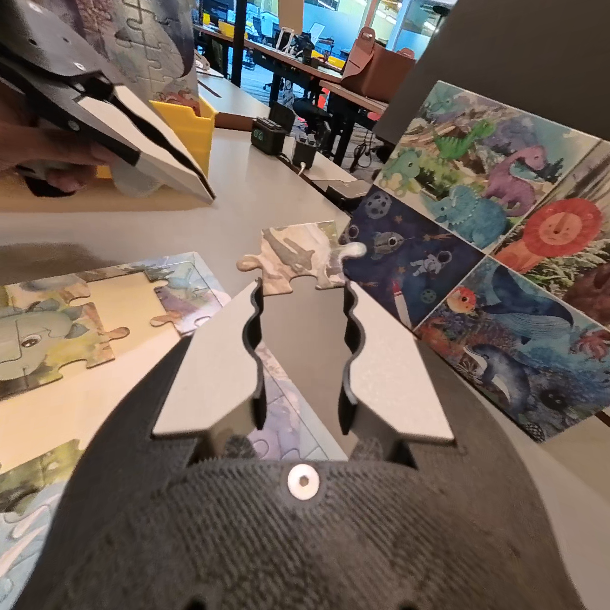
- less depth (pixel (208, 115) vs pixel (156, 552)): Pixel (156, 552).
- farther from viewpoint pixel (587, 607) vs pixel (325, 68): Pixel (325, 68).
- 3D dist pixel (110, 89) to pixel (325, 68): 3.226 m.
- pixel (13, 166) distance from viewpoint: 0.187 m.
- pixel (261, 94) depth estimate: 4.322 m.
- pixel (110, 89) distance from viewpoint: 0.197 m.
